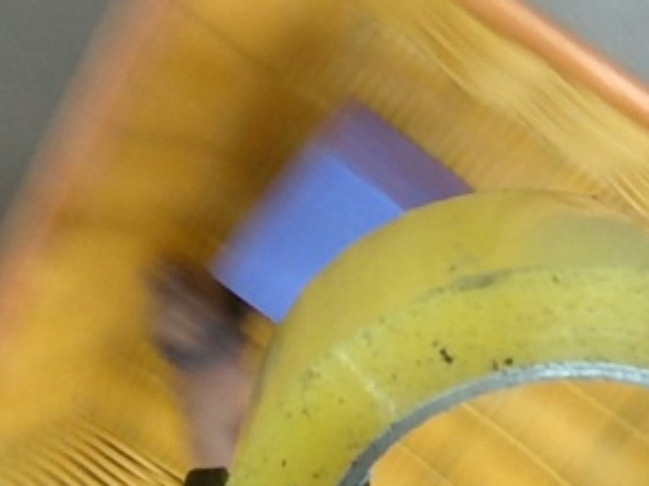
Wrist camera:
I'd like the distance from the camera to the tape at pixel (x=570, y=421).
Approximately 34.7 cm.
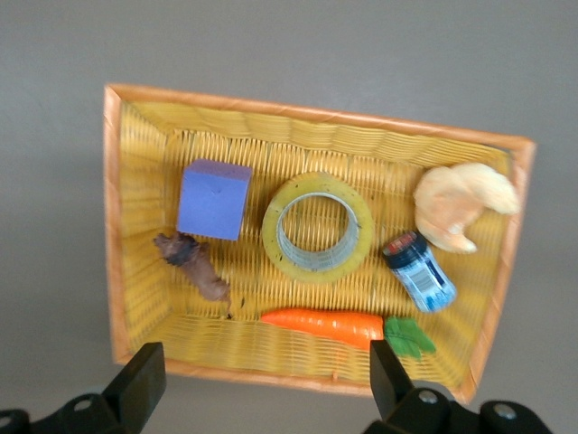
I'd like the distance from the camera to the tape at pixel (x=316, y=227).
Approximately 40.1 cm.
